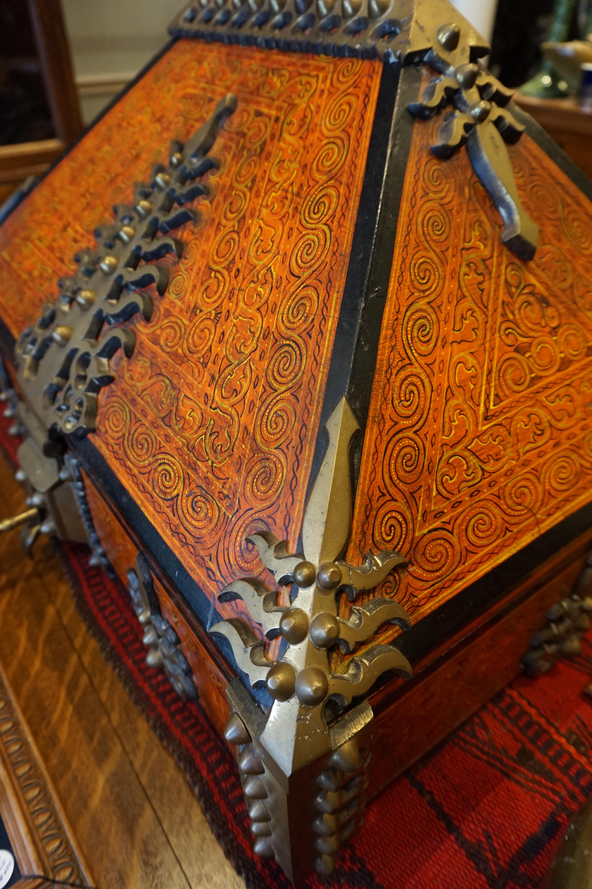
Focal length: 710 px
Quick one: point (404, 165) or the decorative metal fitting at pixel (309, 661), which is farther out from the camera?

point (404, 165)

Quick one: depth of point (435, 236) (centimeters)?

32.5 cm

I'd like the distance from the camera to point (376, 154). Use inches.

12.8 in

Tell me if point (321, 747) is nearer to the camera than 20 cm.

no

